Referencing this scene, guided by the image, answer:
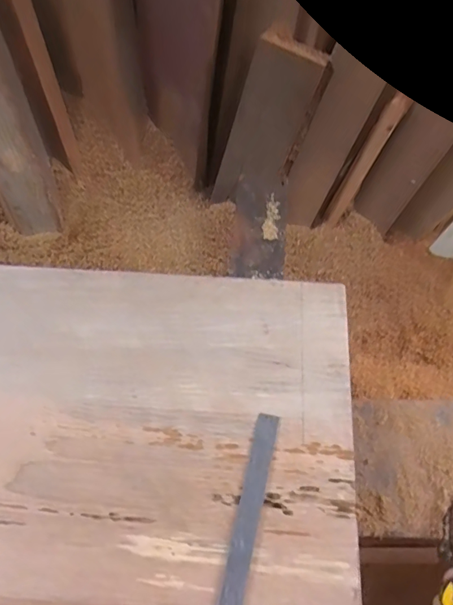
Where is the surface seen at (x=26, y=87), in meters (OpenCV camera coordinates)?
(-0.387, -0.416, 0.848)

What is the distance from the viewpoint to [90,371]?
585 mm

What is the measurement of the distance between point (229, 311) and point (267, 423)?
16.6cm

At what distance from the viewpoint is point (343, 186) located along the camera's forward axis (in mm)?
984

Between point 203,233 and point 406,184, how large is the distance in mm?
459

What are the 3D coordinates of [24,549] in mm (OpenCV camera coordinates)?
(-231, 281, 499)

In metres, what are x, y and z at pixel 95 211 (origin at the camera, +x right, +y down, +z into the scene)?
(-0.300, -0.208, 1.005)

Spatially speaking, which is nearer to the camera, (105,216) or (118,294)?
(118,294)

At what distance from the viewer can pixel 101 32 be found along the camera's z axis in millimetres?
857

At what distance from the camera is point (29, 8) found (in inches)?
31.06

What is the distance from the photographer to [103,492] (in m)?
0.53

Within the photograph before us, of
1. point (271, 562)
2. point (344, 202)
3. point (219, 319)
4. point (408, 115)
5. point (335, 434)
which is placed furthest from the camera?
point (344, 202)

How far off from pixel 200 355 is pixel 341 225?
1.921 feet

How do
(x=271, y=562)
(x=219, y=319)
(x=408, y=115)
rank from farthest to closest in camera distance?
(x=408, y=115), (x=219, y=319), (x=271, y=562)

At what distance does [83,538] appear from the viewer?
50.4 centimetres

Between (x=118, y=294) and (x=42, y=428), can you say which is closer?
(x=42, y=428)

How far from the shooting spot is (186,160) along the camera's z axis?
99.6cm

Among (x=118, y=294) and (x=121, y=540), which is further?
(x=118, y=294)

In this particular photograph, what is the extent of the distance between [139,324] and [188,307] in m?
0.07

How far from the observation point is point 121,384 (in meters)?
0.58

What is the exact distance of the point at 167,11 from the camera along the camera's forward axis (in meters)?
0.79

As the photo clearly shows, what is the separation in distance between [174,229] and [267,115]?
338 millimetres

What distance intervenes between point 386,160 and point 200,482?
29.50 inches
